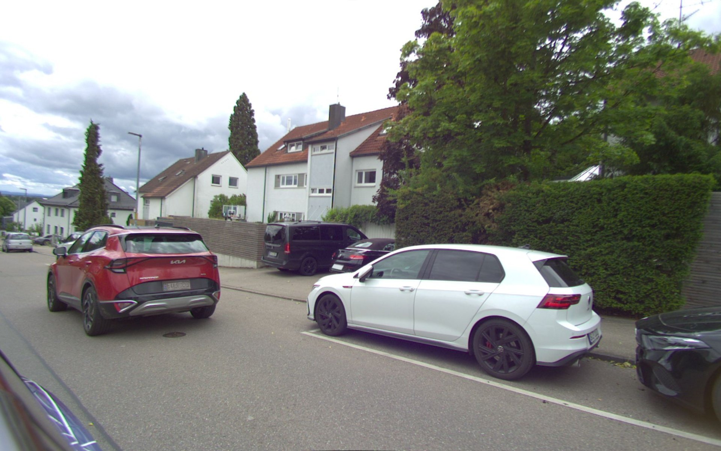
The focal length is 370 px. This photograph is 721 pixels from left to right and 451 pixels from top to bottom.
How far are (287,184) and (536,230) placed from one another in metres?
22.9

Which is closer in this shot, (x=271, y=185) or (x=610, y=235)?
(x=610, y=235)

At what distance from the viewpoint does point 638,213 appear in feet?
21.3

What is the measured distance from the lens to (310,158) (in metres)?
23.9

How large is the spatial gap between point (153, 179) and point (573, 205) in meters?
50.2

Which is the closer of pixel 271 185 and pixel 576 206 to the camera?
pixel 576 206

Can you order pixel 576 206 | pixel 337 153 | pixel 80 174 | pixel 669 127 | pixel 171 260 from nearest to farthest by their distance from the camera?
pixel 171 260, pixel 576 206, pixel 669 127, pixel 337 153, pixel 80 174

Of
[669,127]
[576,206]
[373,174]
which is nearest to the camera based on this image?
[576,206]

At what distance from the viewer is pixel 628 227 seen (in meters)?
6.65

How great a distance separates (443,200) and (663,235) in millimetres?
4196

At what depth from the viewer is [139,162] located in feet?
58.1

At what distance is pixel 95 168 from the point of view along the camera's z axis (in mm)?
39478

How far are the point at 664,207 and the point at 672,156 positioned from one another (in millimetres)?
6004

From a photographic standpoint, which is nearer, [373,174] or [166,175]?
[373,174]

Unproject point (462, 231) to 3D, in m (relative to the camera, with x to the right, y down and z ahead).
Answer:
(2.66, 0.18, 9.23)

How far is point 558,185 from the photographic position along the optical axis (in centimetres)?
767

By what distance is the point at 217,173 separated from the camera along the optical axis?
3896cm

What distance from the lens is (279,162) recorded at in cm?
2855

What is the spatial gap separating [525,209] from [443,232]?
1945mm

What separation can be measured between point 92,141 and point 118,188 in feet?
84.7

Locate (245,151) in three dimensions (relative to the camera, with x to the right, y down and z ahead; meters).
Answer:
(-17.95, -11.57, 61.57)

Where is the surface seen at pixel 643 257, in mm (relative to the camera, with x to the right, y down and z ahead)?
(5050, 567, 6549)

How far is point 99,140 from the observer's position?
39.9 m
